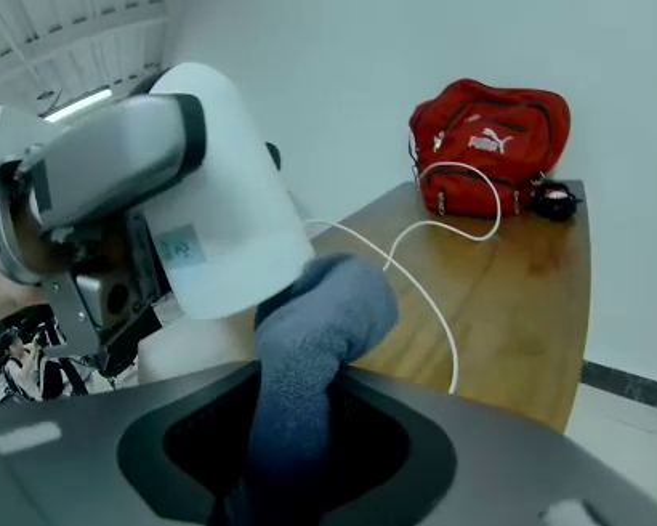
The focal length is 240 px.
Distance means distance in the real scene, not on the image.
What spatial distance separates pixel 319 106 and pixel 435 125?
2.217ft

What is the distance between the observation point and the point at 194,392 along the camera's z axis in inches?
2.53

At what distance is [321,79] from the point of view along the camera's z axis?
35.17 inches

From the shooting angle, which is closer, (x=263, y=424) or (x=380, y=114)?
(x=263, y=424)

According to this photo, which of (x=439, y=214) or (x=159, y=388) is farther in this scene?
(x=439, y=214)

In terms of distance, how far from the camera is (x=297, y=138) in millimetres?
1224

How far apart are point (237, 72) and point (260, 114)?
34.8 centimetres

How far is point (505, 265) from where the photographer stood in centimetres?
34.4

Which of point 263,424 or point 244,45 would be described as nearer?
point 263,424

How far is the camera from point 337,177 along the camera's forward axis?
3.851 ft

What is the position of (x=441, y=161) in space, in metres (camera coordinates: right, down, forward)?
(0.263, -0.228, 0.513)

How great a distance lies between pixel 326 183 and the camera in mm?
1266

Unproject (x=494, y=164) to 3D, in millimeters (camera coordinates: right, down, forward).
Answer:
(341, -193, 430)

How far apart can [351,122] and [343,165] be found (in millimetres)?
215

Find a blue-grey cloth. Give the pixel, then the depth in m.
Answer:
(310, 342), 0.084 m

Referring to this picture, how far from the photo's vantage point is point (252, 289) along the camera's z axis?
90mm

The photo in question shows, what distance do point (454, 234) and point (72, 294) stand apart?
1.788 feet

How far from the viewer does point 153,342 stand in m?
0.425
